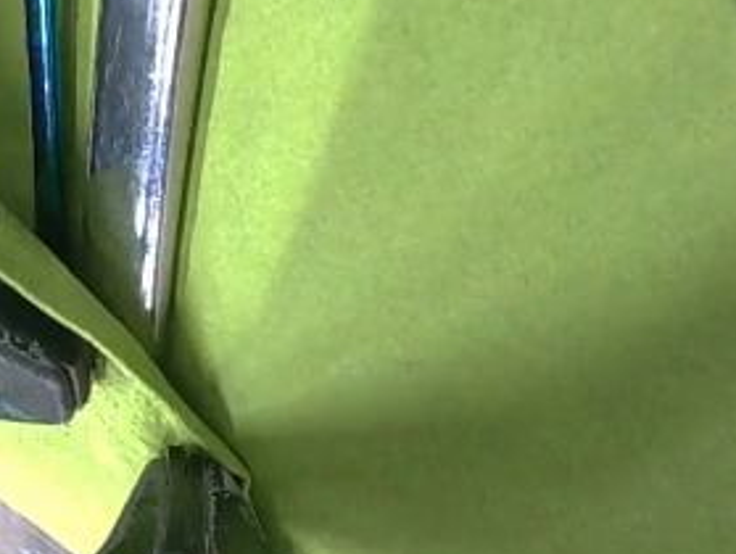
shallower of point [494, 457] and point [703, 14]: point [703, 14]
shallower of point [399, 296] and point [684, 228]: point [684, 228]
shallower of point [143, 447] and point [130, 14]: point [130, 14]
point [505, 476] z-depth: 113 millimeters
